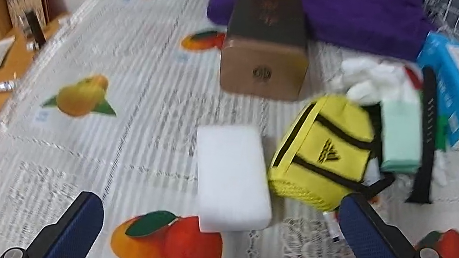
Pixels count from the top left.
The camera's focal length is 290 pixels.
Input: Looking at the white sponge block, how wide is it?
A. 5 centimeters B. 30 centimeters C. 16 centimeters D. 9 centimeters
Output: A. 5 centimeters
Input: How far does the purple towel @ (354, 12) sit from the yellow pouch @ (320, 160)?
A. 32 centimeters B. 87 centimeters C. 62 centimeters D. 44 centimeters
Output: A. 32 centimeters
